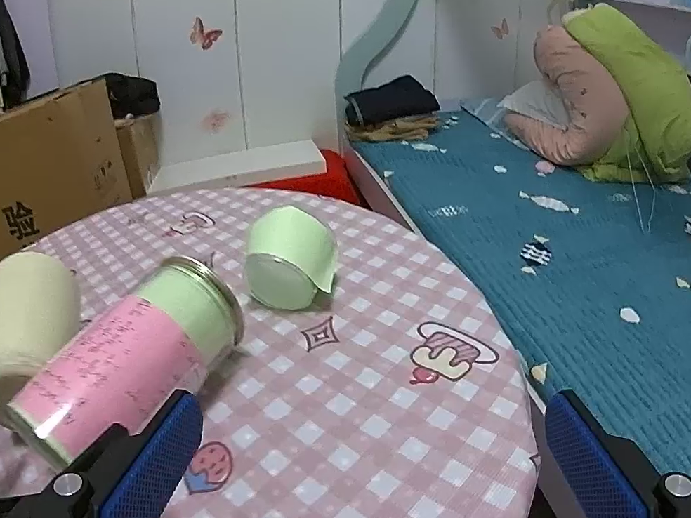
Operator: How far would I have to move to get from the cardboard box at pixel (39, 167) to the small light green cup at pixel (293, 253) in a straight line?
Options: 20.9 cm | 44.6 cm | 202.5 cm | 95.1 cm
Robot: 95.1 cm
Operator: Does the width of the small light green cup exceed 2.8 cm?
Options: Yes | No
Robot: Yes
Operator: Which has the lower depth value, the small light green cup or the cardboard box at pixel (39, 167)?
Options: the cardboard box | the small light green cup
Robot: the small light green cup
